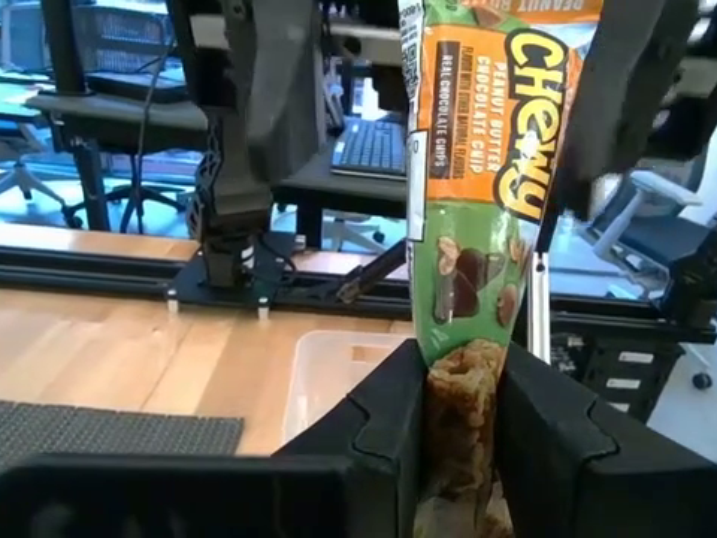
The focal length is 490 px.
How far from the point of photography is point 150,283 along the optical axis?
0.616 metres

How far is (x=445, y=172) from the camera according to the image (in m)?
0.085

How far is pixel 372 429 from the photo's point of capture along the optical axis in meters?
0.064

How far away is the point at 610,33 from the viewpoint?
9.0 cm

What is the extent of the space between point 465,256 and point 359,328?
20.19 inches

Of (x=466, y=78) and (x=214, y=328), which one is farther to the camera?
(x=214, y=328)

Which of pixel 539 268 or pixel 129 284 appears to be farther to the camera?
pixel 129 284

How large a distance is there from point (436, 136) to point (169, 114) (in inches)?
35.10

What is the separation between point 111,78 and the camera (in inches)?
36.80

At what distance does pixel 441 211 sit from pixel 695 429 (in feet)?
6.924

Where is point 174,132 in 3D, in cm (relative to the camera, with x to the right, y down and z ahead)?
(-32.0, -23.8, 86.9)

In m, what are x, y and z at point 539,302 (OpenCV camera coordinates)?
(0.210, 0.039, 0.543)

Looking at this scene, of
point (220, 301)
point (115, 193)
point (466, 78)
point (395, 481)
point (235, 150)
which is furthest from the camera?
point (115, 193)

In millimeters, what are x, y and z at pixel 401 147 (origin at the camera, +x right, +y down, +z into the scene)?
(96, -270, 1072)

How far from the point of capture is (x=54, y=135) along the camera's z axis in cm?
92.9

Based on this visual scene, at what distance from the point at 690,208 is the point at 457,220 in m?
2.622

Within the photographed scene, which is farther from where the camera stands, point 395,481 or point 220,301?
point 220,301

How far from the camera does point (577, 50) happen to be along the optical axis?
86mm

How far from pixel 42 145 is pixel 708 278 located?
3.041 metres

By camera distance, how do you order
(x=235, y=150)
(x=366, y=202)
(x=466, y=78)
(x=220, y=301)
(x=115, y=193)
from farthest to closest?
1. (x=115, y=193)
2. (x=366, y=202)
3. (x=220, y=301)
4. (x=235, y=150)
5. (x=466, y=78)

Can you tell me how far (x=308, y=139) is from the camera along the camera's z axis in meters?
0.130

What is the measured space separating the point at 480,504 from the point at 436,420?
18 millimetres

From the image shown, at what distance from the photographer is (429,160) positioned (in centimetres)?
8.6
